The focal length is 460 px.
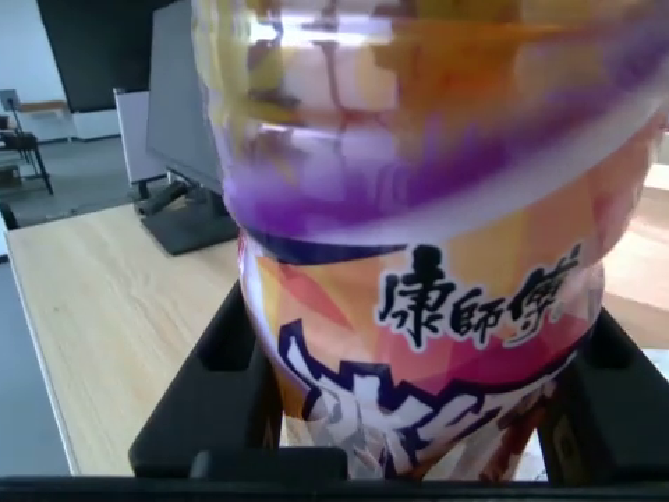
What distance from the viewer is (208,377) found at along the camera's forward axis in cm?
8.0

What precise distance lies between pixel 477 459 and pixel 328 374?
3.4cm

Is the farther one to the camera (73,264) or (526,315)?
(73,264)

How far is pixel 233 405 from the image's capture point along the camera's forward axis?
0.075 metres

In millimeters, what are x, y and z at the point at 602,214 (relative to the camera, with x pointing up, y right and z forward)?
(5, 36, 59)

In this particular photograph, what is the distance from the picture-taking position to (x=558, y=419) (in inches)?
3.20

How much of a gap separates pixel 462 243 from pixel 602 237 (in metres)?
0.023

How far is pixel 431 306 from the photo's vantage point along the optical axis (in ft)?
0.198

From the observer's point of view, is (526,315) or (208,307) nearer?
(526,315)

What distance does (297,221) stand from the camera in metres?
0.060

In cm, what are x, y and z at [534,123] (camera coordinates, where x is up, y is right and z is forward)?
(1.4, 2.2, 4.9)

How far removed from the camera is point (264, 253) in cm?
6.7

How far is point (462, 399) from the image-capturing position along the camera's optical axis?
69 millimetres

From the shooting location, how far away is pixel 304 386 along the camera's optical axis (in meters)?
0.076

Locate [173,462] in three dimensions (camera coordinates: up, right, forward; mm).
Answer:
(-30, -22, 66)

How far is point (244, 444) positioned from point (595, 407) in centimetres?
5.5

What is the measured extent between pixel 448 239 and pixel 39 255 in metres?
0.804

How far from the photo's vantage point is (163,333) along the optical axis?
1.503 ft

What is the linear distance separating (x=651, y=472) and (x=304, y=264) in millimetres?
57

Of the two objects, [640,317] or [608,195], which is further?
[640,317]

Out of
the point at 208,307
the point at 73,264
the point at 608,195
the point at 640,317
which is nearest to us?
the point at 608,195

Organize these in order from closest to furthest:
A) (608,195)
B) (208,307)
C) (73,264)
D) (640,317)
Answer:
(608,195) < (640,317) < (208,307) < (73,264)

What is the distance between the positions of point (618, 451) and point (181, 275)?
56.9cm
